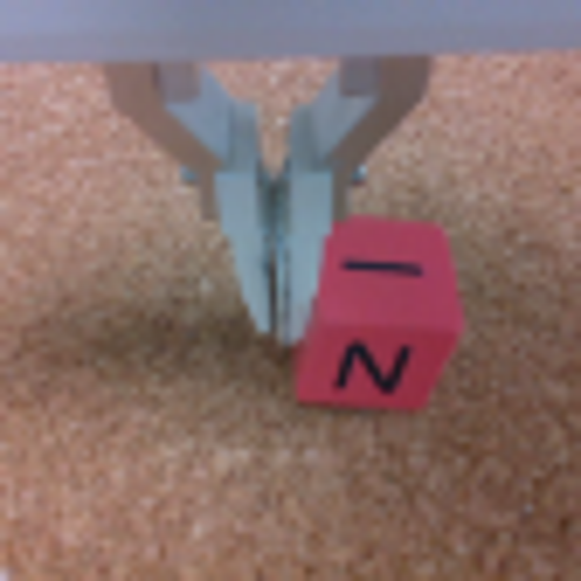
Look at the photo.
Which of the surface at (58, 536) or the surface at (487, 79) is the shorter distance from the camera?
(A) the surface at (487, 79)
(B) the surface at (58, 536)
B
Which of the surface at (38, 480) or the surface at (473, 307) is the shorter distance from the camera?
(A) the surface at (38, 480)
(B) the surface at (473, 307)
A
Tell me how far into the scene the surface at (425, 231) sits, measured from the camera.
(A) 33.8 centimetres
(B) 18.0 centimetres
B
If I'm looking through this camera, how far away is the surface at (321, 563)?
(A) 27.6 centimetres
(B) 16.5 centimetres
B
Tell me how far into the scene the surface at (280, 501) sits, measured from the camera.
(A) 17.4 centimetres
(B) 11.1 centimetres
A
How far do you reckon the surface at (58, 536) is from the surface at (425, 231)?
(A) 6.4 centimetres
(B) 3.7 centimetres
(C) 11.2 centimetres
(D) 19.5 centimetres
C
